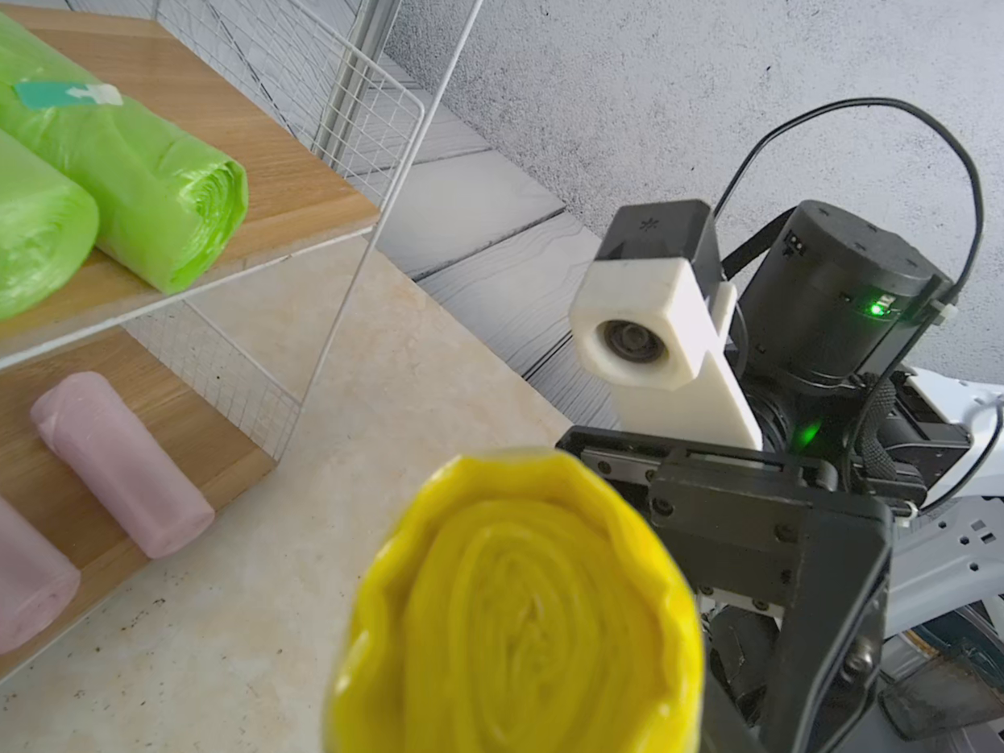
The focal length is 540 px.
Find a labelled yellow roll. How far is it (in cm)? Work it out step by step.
Position in the image: (518, 690)
Edges: (350, 631), (699, 631)
Apparent size = 699 − 350 = 349 px
True size ≈ 4.3 cm
Depth = focal length × true size / apparent size = 540 × 4.3 / 349 = 6.7 cm
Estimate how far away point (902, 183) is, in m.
0.590
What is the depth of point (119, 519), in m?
0.355
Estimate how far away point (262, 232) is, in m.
0.267
